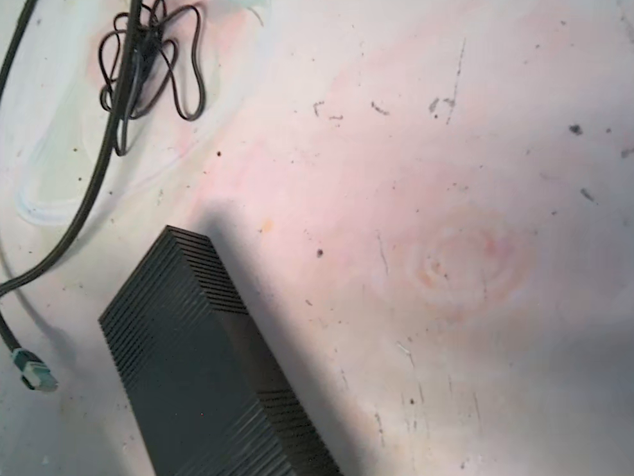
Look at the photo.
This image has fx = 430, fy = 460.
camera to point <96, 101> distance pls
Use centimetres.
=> 31.4
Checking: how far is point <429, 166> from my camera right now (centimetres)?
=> 17.0
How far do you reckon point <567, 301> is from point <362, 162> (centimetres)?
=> 8.7
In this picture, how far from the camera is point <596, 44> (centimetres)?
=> 15.2
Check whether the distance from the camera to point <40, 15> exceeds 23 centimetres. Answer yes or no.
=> Yes
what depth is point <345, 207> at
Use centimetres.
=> 18.5
